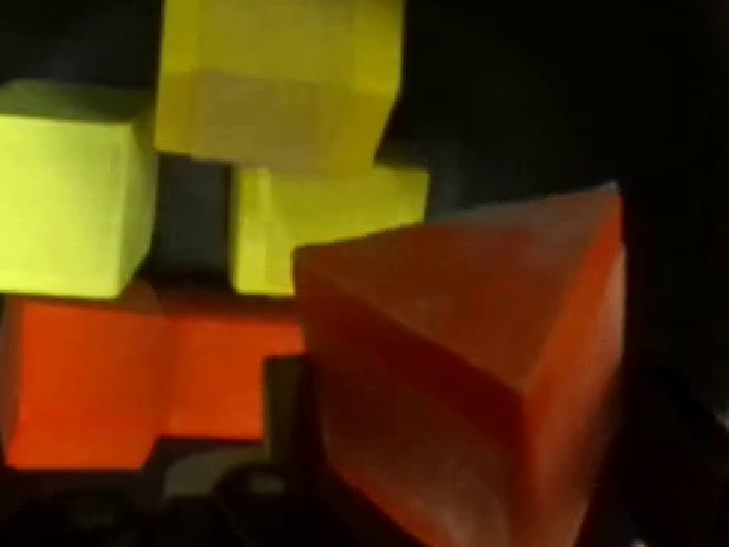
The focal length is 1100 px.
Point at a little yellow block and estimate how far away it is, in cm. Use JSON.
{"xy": [298, 208], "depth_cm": 21.2}
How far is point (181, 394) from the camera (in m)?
0.220
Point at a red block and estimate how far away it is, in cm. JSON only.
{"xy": [457, 305], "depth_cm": 14.1}
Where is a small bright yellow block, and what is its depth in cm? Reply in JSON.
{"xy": [57, 148], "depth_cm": 19.5}
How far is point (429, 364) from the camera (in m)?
0.140
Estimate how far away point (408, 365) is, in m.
0.144
